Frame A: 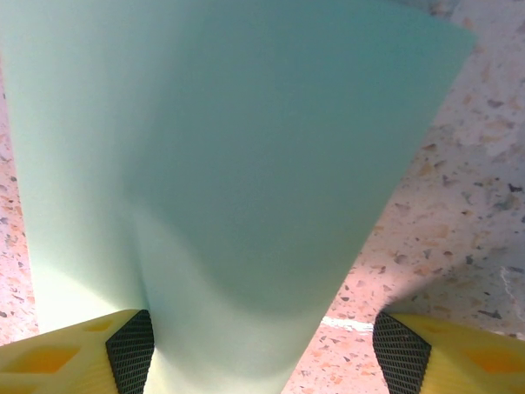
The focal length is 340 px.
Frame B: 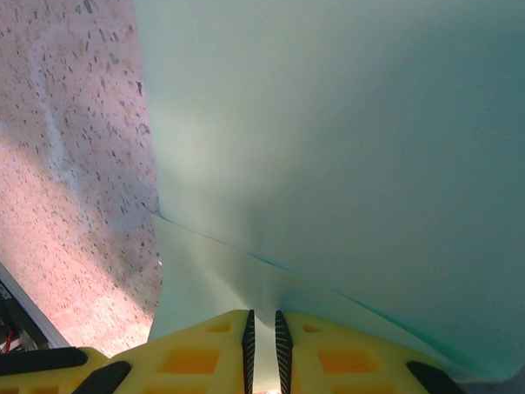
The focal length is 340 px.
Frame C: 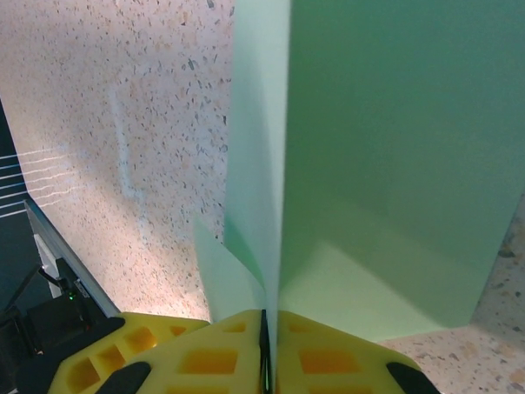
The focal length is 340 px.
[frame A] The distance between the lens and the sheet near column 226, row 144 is 74 mm.
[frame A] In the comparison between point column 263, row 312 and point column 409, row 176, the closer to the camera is point column 409, row 176.
